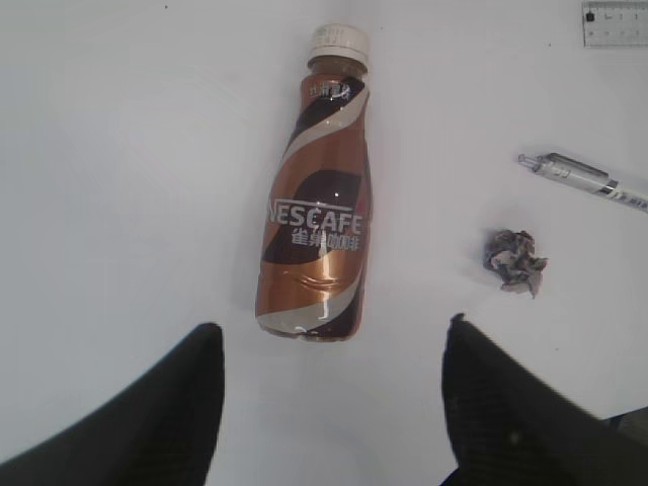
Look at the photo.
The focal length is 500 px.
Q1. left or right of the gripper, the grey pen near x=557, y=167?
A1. From what I can see, right.

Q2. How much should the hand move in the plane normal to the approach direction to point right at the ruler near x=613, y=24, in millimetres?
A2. The sideways and vertical offset from the gripper's axis to the ruler near x=613, y=24 is 180 mm to the right and 78 mm up.

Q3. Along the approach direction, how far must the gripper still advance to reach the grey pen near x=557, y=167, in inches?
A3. About 7.9 in.

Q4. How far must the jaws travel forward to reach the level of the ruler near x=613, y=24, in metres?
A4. 0.245 m along the approach axis.

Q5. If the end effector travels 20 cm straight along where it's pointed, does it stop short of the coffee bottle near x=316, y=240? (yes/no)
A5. no

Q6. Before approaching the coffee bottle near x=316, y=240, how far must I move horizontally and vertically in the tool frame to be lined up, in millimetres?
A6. Move the gripper 7 mm to the left and 22 mm down.

